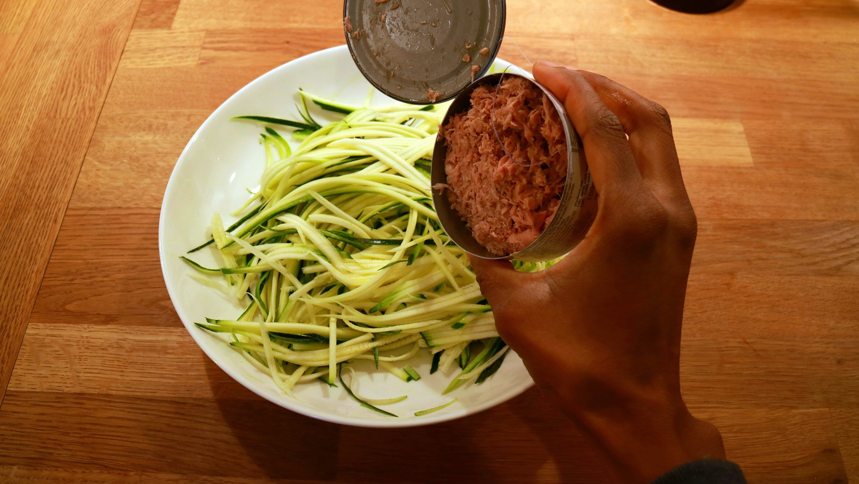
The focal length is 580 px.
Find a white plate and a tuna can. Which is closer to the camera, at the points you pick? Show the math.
White plate: pixel (225, 192), depth ≈ 41.3 cm
Tuna can: pixel (568, 205), depth ≈ 25.4 cm
Depths: 25.4 < 41.3
Closer: tuna can
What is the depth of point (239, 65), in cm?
50.3
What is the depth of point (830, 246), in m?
0.420
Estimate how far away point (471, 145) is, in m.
0.301
